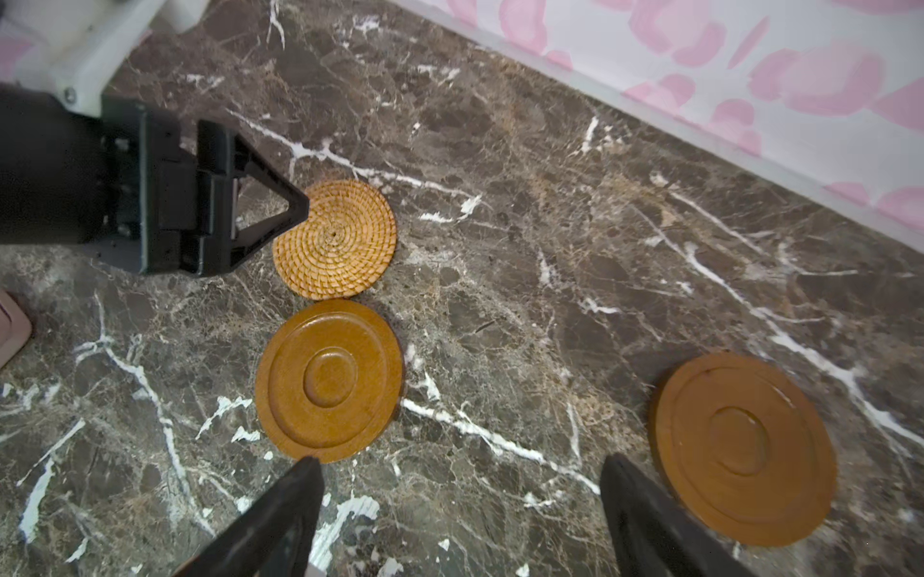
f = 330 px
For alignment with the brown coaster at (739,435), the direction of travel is right.
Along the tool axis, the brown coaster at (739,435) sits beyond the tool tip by 9 centimetres.
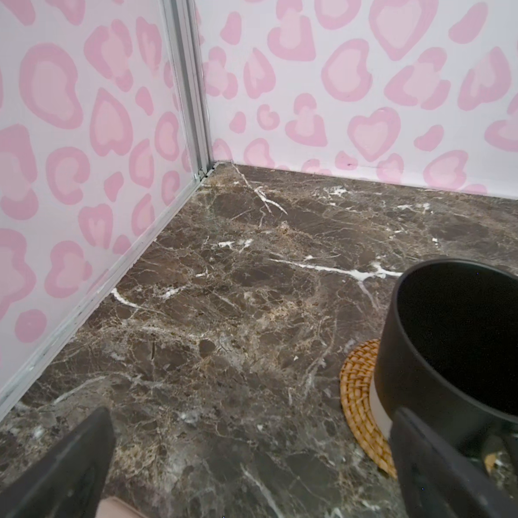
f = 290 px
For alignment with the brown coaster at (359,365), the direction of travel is right.
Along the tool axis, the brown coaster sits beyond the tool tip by 12 centimetres.
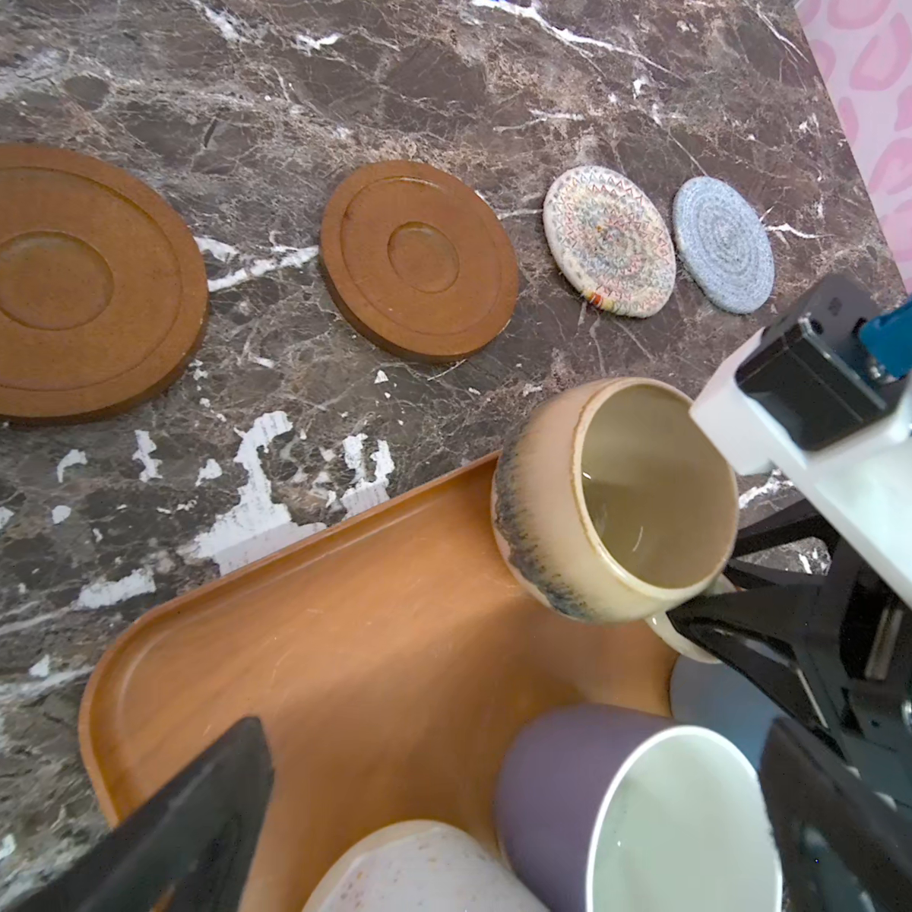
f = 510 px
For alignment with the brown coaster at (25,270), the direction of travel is left.
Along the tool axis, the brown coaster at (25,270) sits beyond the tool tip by 15 centimetres.
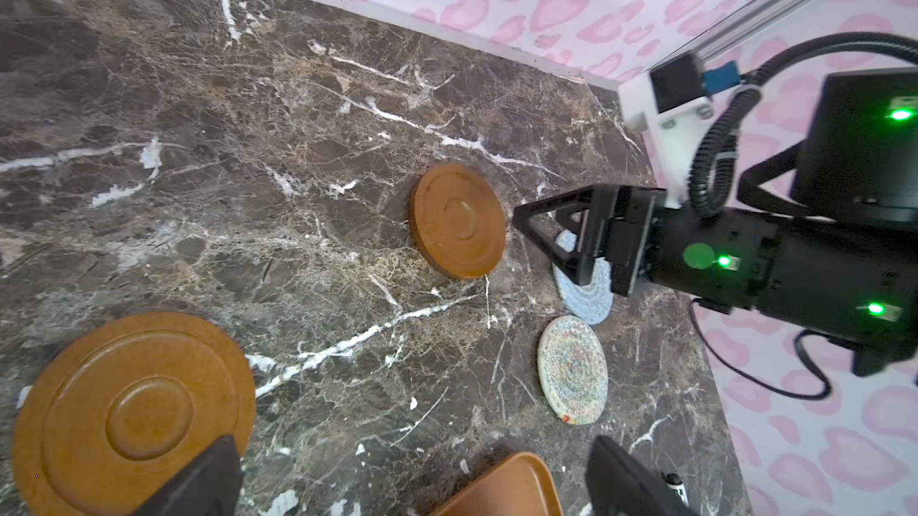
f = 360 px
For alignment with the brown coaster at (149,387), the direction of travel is left.
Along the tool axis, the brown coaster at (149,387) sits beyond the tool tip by 9 centimetres.
